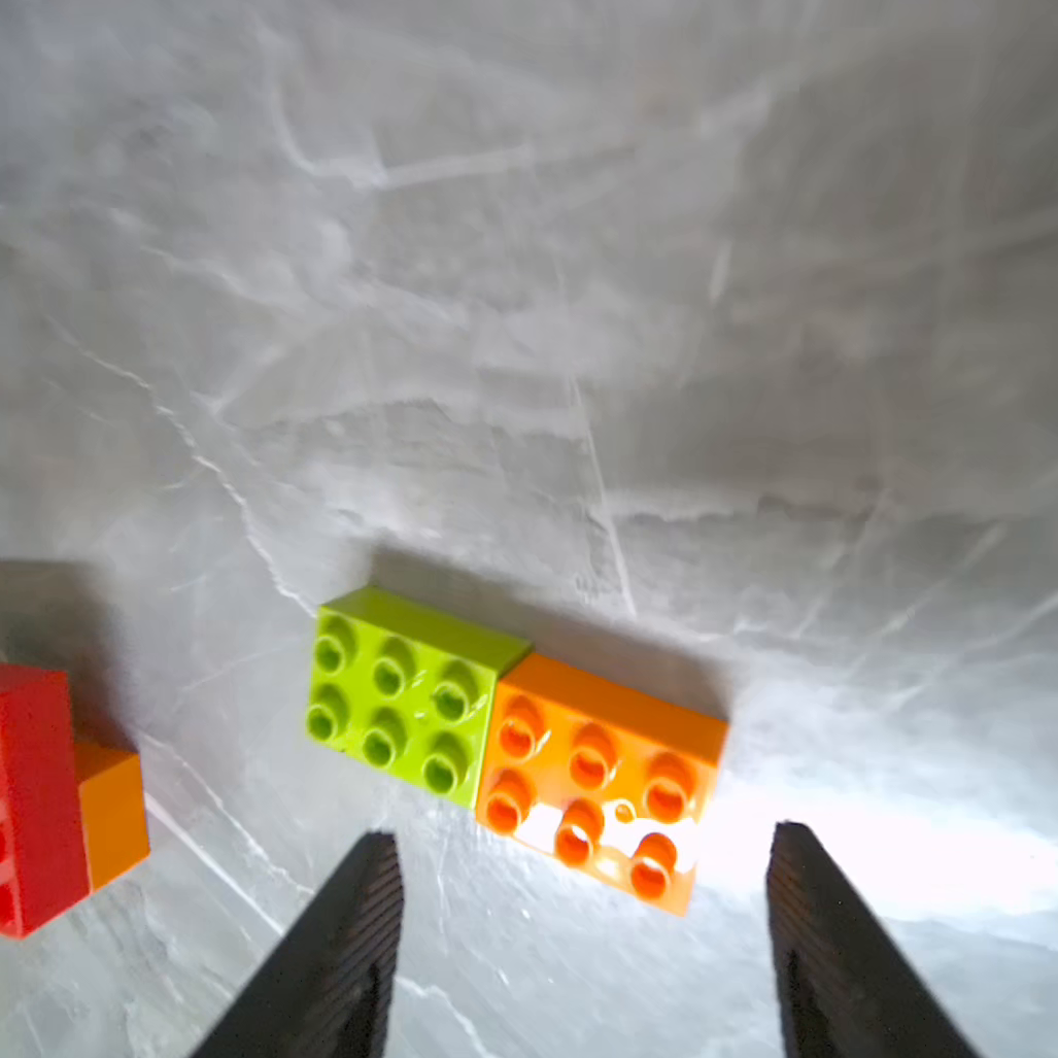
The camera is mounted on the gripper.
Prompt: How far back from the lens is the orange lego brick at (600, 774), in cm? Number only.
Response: 14.2

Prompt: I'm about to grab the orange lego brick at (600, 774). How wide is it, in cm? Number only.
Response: 4.5

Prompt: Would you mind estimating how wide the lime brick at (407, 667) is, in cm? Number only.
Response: 4.4

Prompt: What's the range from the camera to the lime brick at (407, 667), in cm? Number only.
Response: 15.5

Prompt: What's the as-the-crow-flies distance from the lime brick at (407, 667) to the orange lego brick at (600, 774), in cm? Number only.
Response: 4.7

